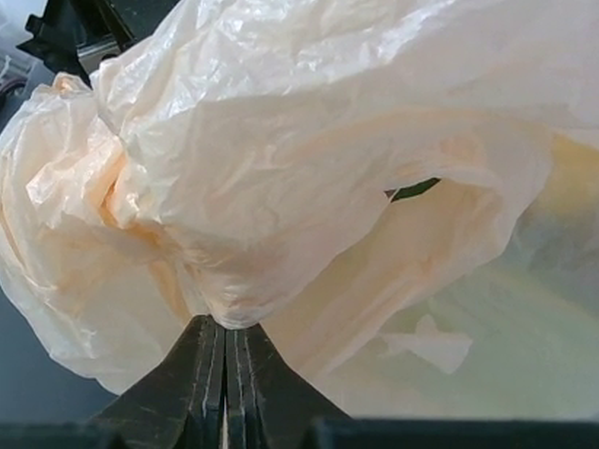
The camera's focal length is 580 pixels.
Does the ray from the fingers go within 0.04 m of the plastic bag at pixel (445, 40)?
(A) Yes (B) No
B
